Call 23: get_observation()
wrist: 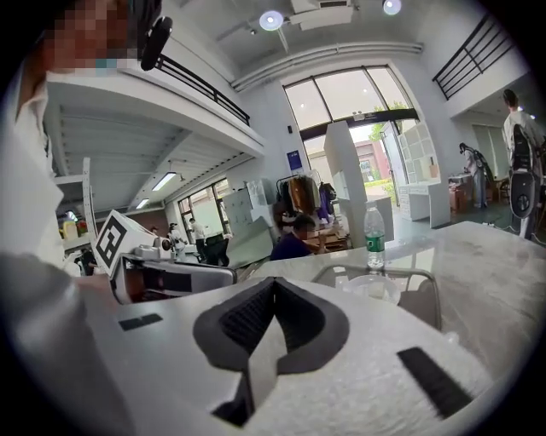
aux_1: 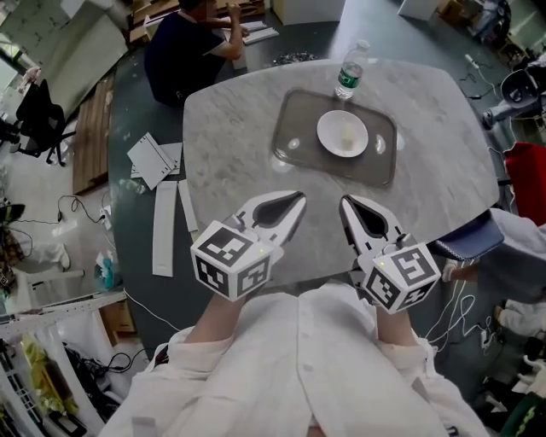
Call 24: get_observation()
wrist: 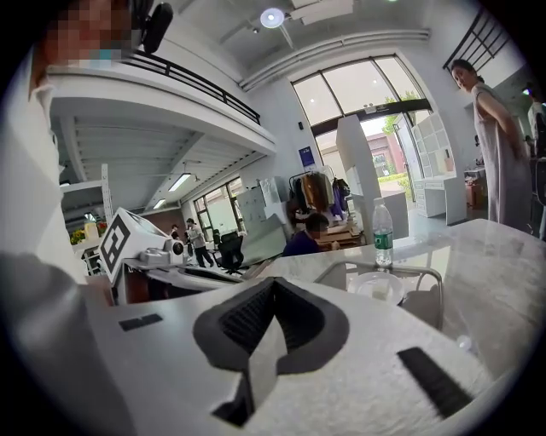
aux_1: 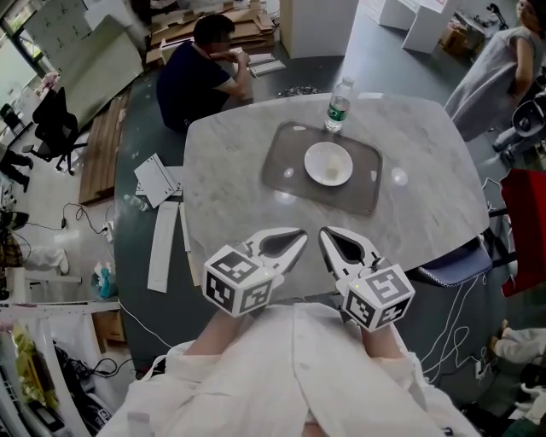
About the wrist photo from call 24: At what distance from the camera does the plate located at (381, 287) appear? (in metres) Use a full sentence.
The camera sees the plate located at (381, 287) at a depth of 0.27 m.

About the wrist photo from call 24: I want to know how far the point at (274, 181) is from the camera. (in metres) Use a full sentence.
The estimated depth of the point at (274, 181) from the camera is 3.07 m.

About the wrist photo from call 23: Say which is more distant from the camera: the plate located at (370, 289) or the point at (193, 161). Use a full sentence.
Checking the plate located at (370, 289) against the point at (193, 161), the farther from the camera turns out to be the point at (193, 161).

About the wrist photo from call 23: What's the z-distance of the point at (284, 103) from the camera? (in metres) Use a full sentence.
The camera sees the point at (284, 103) at a depth of 2.93 m.

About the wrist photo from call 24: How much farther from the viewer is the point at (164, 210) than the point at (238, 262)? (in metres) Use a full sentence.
Relative to the point at (238, 262), the point at (164, 210) is further back by 1.90 m.

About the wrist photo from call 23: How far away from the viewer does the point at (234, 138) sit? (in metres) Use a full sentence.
The point at (234, 138) is at a depth of 2.15 m.

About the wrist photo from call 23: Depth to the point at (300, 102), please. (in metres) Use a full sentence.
The distance from the camera to the point at (300, 102) is 2.98 m.

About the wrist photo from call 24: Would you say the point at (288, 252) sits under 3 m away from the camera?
yes

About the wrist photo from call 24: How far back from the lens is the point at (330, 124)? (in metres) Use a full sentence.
The depth of the point at (330, 124) is 2.84 m.

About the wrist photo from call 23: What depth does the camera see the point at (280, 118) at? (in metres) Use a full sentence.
In camera coordinates, the point at (280, 118) has a depth of 3.04 m.

